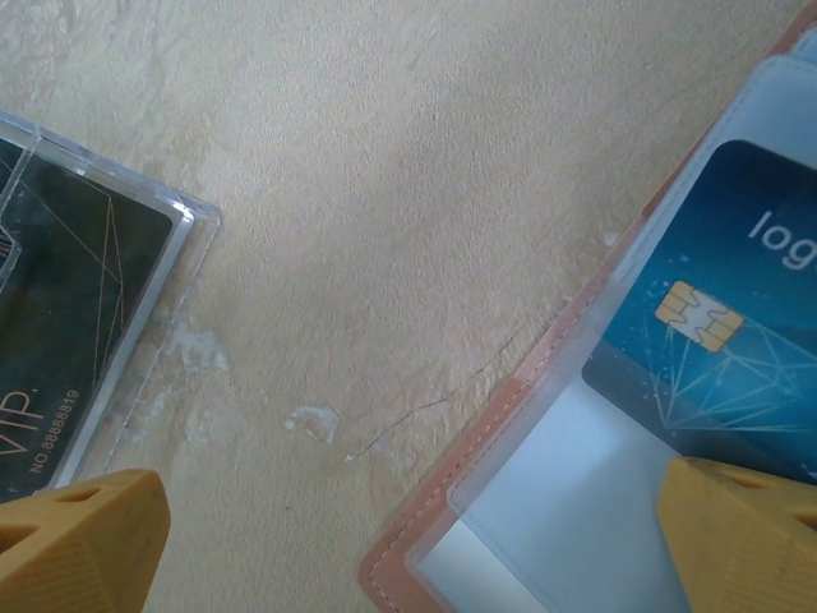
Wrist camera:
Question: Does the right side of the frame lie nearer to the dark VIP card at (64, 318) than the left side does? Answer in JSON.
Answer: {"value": "no"}

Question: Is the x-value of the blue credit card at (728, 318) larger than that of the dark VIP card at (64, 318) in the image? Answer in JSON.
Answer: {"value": "yes"}

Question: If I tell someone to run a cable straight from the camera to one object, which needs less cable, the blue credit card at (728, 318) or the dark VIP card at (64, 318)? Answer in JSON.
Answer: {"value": "the blue credit card"}

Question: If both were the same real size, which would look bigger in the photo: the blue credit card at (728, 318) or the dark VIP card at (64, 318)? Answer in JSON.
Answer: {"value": "the blue credit card"}

